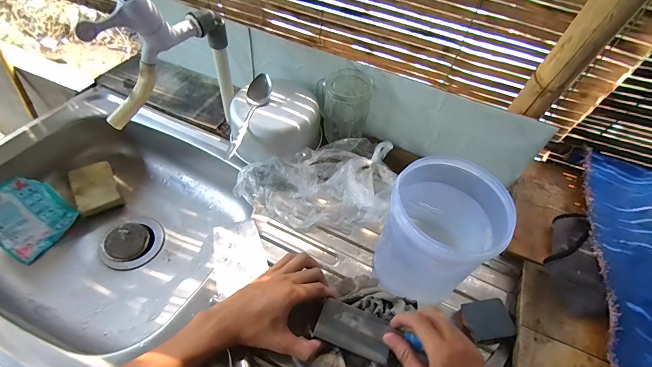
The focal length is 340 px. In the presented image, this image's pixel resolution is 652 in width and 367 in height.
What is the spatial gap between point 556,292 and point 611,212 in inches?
7.42

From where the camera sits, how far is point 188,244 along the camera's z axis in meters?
0.620

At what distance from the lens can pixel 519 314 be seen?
442mm

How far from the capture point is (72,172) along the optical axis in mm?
641

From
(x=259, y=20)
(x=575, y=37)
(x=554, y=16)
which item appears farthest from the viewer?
(x=259, y=20)

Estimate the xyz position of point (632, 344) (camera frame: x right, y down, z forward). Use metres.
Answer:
(0.376, 0.197, 0.411)

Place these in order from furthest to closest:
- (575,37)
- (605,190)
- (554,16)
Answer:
(605,190) > (554,16) > (575,37)

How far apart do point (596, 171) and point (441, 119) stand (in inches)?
11.39

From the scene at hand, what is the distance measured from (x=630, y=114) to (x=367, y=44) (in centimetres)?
44.4

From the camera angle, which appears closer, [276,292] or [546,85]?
[276,292]

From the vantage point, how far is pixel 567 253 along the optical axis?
1.549 ft

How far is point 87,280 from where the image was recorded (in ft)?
1.828

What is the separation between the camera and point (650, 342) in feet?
1.362

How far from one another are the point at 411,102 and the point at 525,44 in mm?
191

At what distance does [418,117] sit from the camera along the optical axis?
0.572 m

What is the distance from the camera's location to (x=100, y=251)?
591 mm

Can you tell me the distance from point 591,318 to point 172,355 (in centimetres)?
50.8

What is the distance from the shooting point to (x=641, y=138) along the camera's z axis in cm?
54.4

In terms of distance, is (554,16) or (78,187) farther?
(78,187)

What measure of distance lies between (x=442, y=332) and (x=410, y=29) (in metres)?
0.499

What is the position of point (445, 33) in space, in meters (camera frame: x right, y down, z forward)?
(0.205, -0.258, 0.576)

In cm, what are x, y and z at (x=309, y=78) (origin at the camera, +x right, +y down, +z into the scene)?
(-3.1, -19.6, 62.6)
